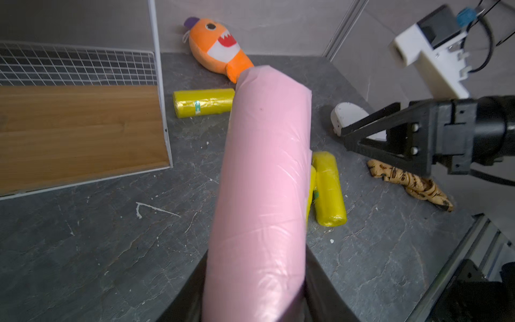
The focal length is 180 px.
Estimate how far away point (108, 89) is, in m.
0.35
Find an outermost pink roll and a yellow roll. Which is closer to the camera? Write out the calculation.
Outermost pink roll: at (256, 252), depth ~ 6.5 cm
Yellow roll: at (202, 102), depth ~ 37.4 cm
Depths: 6.5 < 37.4
Closer: outermost pink roll
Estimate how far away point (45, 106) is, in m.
0.30
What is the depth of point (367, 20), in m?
0.68
